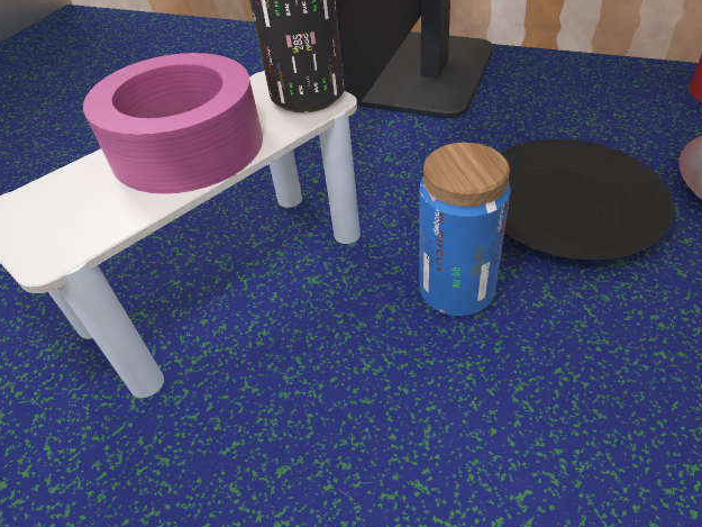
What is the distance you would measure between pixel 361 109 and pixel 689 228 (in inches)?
16.30

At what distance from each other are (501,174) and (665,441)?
0.223 metres

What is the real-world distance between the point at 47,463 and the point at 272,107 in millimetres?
319

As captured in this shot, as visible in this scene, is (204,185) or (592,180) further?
(592,180)

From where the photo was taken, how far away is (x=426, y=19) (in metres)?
0.699

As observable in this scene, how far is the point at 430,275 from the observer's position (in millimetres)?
449

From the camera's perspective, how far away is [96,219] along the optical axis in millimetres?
380

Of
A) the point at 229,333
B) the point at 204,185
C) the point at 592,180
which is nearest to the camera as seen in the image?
the point at 204,185

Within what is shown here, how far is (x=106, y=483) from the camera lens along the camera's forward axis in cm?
39.9

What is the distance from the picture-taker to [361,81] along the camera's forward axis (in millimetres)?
552

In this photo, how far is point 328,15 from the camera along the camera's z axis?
0.408 metres

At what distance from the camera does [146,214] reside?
0.380 metres

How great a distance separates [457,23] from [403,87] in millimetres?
426

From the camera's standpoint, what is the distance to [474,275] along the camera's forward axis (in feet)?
1.414

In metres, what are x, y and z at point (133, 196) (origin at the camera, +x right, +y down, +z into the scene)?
(-0.151, -0.047, 0.395)

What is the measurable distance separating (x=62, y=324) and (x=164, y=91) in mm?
229

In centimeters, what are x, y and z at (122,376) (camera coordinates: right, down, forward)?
(-17.0, 8.5, 42.7)

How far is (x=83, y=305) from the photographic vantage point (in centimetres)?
36.6

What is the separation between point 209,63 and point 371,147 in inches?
10.74

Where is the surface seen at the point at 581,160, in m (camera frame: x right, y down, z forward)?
(0.255, -0.115, 0.595)

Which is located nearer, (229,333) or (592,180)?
(229,333)

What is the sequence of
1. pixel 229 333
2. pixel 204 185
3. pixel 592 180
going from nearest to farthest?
1. pixel 204 185
2. pixel 229 333
3. pixel 592 180
